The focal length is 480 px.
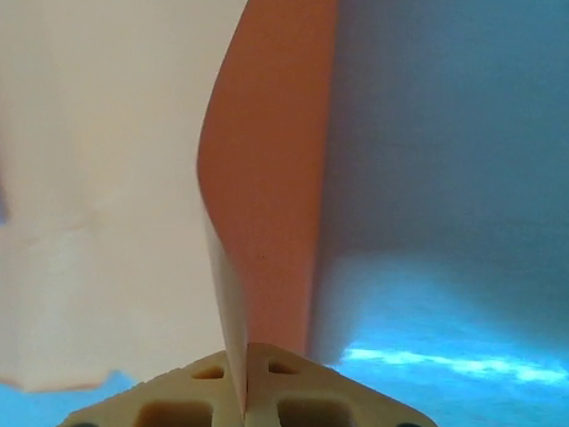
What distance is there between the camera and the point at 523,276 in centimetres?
10.2

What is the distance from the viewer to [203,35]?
125mm

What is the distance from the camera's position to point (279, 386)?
7.6cm

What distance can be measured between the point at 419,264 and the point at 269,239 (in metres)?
0.035

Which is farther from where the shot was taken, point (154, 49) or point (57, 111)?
point (57, 111)

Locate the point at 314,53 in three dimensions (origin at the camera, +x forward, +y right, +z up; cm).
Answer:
(10.9, 0.7, 3.7)

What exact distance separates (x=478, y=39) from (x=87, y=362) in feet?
0.576

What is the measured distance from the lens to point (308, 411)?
75 mm

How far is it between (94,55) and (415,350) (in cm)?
12.6

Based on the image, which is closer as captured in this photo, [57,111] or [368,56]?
[368,56]

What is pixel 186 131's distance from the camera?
5.33 inches

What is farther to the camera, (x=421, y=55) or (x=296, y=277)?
(x=296, y=277)

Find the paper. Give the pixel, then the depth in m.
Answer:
(272, 151), 0.116 m

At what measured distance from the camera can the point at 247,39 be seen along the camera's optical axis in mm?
115

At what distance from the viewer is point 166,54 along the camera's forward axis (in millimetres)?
132

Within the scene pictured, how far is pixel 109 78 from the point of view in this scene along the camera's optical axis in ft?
0.477

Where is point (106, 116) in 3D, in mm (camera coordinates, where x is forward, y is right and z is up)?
(150, -57, 31)

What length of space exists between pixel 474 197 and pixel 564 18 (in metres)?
0.036
